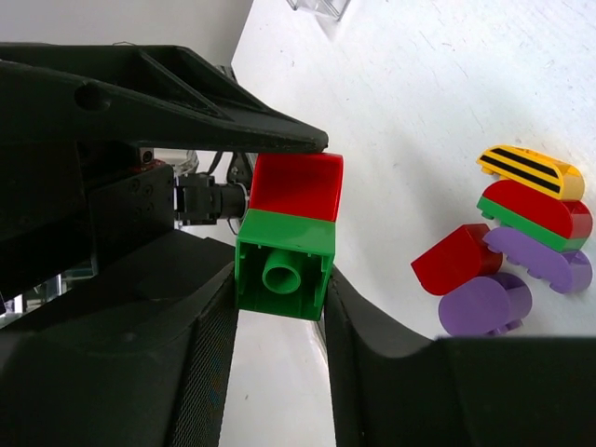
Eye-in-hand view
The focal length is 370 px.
- Measuring in pixels up from the bottom edge of the photo, is the green block near (284, 251) at a lesser height than the red block near (292, 183)?
- Yes.
- If a level laser beam moves downward across the image from its top, which of the red block near (292, 183) or the green block near (284, 251) does it cross first?
- The red block.
